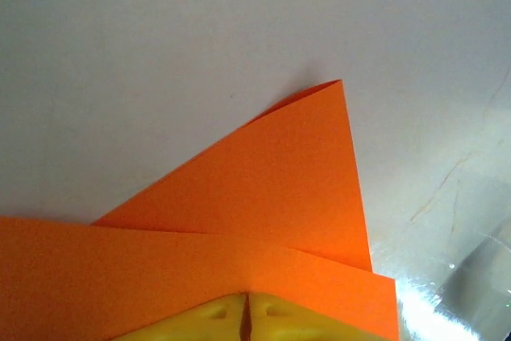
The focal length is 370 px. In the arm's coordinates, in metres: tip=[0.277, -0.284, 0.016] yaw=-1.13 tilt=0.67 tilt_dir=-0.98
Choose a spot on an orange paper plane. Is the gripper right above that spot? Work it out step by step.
Orange paper plane: at (246, 203)
Spot straight below the gripper: (242, 310)
Error right in the image ≈ -0.002 m
Error up in the image ≈ 0.032 m
Image right, in the arm's axes = (cos(yaw), sin(yaw)) = (cos(-1.13), sin(-1.13)) = (0.427, -0.904)
Image up, in the arm's axes = (-sin(yaw), cos(yaw)) = (0.904, 0.427)
Move = error right × image right + error up × image up = -0.002 × (0.427, -0.904) + 0.032 × (0.904, 0.427) = (0.028, 0.015) m
Goal = tip + move = (0.277, -0.284) + (0.028, 0.015) = (0.305, -0.269) m
Distance to move = √(0.028² + 0.015²) = 0.032 m
Lined up (within 0.02 m)? 0.032 ≥ 0.02, so no
